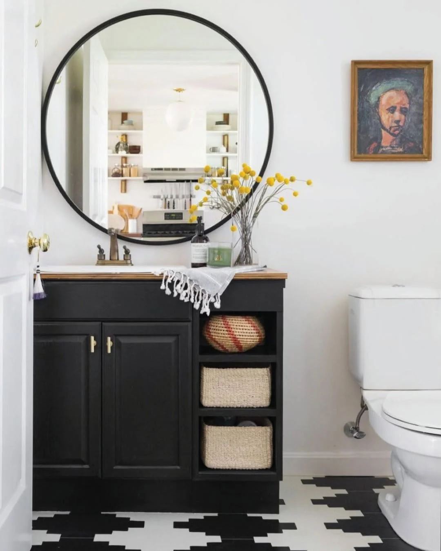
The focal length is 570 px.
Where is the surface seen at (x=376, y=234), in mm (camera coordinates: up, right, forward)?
(181, 688, 2504)

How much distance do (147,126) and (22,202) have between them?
3.05ft

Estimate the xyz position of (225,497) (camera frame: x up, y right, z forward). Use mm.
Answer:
(-826, 19, 2113)

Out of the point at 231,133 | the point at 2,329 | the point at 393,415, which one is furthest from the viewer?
the point at 231,133

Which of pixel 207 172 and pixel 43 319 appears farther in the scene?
pixel 207 172

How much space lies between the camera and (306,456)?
2.52 m

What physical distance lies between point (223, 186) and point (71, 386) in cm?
100

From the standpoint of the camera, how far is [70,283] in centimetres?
202

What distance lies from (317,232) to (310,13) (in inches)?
37.1

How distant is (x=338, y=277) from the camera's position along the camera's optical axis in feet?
8.22

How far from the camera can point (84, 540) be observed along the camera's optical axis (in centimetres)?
189

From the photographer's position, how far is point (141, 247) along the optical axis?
2504 millimetres

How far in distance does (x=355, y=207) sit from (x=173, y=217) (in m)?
0.80

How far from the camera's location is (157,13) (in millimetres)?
2434

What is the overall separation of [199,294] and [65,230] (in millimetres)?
824

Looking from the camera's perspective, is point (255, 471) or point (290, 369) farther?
point (290, 369)

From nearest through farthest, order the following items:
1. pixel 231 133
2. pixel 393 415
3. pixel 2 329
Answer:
pixel 2 329 → pixel 393 415 → pixel 231 133

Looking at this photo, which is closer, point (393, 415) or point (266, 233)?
point (393, 415)

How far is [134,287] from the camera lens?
6.63 ft

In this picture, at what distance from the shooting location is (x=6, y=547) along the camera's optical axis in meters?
1.52

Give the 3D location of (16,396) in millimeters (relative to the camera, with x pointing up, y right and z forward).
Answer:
(-346, -580, 1622)

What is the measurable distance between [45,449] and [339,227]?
149 cm

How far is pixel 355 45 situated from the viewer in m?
2.46
